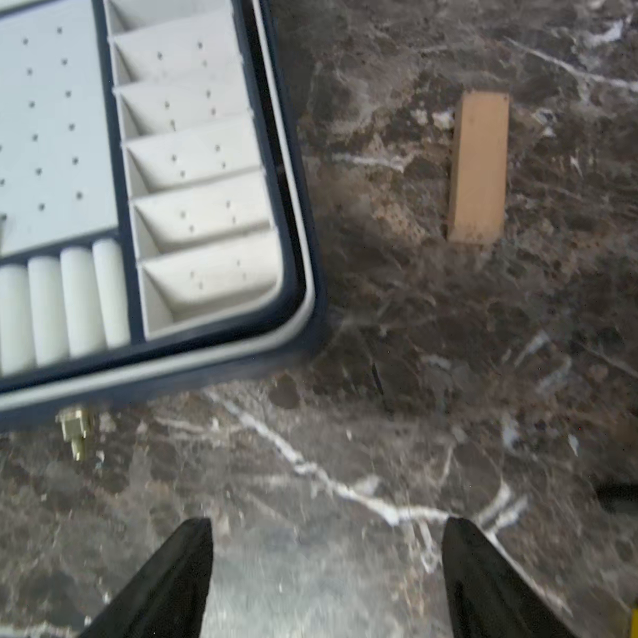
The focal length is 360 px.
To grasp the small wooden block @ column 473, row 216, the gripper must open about 3 centimetres.
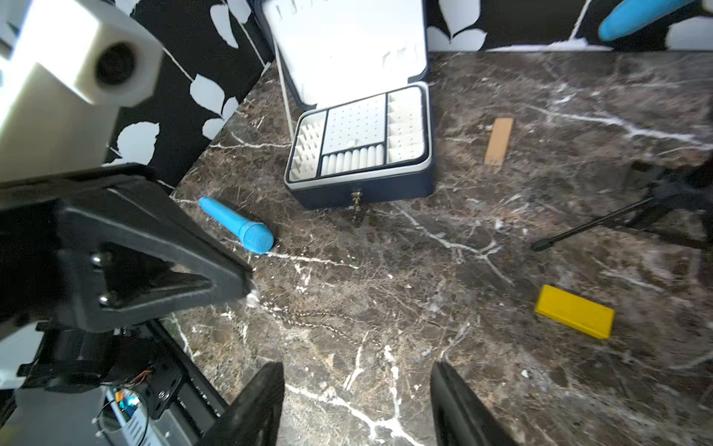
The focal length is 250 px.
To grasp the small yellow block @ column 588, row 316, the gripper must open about 3 centimetres.
